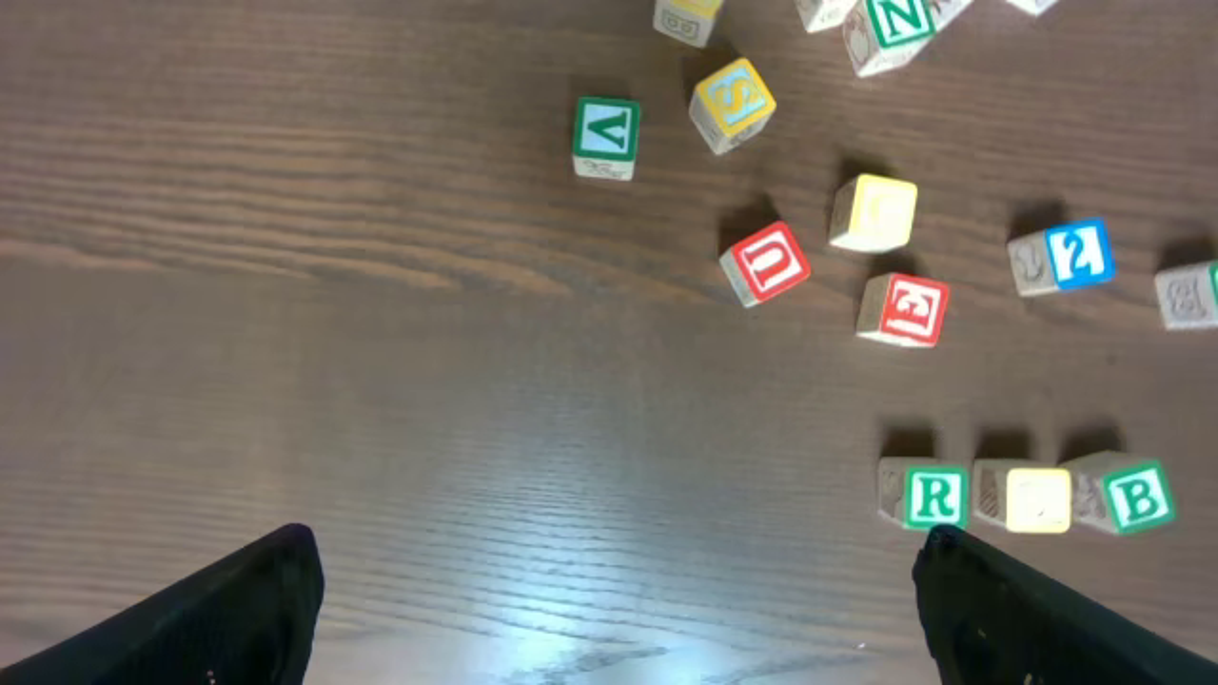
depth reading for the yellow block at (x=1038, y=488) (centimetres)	29.2
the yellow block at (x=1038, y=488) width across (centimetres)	3.1
